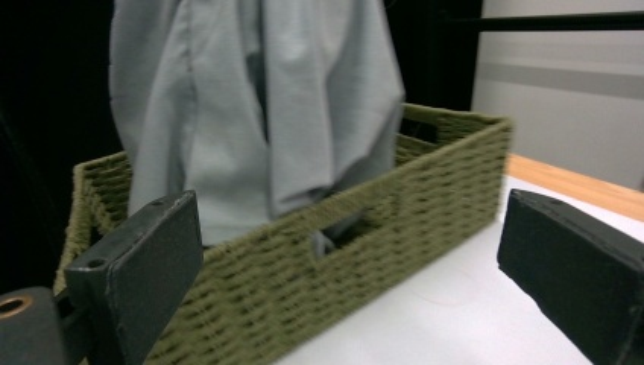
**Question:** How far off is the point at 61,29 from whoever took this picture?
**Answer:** approximately 0.78 m

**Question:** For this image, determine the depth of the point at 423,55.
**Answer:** approximately 1.34 m

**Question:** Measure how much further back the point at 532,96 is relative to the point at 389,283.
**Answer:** approximately 1.03 m

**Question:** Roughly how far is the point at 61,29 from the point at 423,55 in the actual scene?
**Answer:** approximately 1.18 m

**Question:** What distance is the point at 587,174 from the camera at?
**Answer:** approximately 1.27 m

